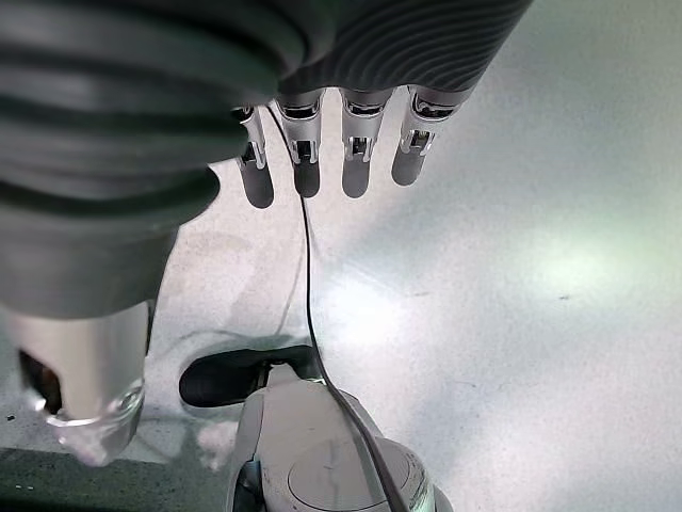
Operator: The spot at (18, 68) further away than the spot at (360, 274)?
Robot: no
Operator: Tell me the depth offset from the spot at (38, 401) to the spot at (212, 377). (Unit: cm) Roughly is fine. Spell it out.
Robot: forty-one centimetres
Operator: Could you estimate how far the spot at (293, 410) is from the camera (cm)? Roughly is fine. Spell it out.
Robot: twenty-four centimetres
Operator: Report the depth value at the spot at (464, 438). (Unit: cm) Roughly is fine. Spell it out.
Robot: fifty-eight centimetres
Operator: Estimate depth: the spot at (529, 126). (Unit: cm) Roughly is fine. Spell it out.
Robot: sixty-three centimetres
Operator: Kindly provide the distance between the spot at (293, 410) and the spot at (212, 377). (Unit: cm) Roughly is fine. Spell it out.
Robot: twenty-eight centimetres
